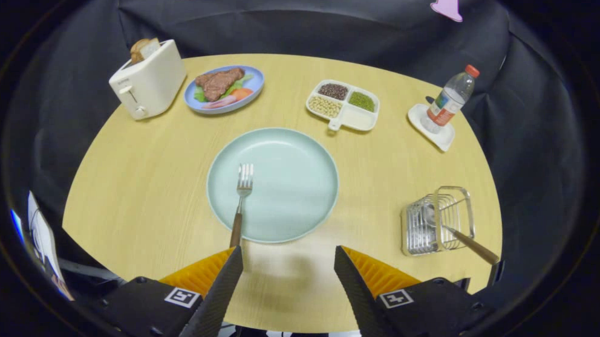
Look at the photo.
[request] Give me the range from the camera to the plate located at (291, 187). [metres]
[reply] Approximately 0.312 m.
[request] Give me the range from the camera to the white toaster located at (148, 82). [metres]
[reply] Approximately 0.271 m.
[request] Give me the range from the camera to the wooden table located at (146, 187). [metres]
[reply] Approximately 0.288 m.
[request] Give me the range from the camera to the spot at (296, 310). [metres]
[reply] Approximately 0.209 m.
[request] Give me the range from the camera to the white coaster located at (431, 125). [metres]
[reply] Approximately 0.390 m.
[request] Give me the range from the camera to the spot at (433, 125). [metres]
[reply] Approximately 0.384 m.
